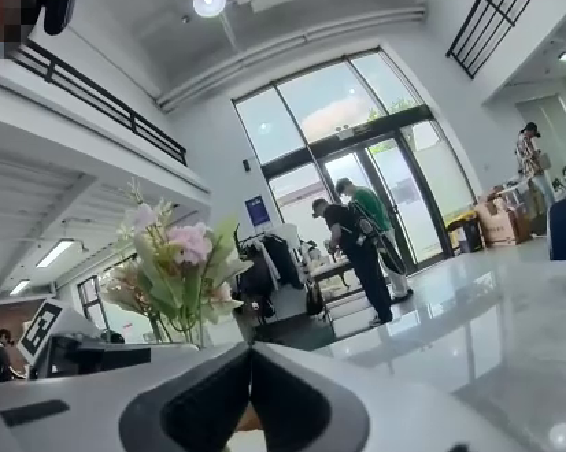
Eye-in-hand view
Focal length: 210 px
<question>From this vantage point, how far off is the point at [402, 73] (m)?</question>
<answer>3.750</answer>
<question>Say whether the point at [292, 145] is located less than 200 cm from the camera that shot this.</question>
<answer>no</answer>
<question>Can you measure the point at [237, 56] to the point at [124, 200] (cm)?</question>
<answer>337.7</answer>
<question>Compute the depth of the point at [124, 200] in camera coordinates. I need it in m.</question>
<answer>2.519</answer>
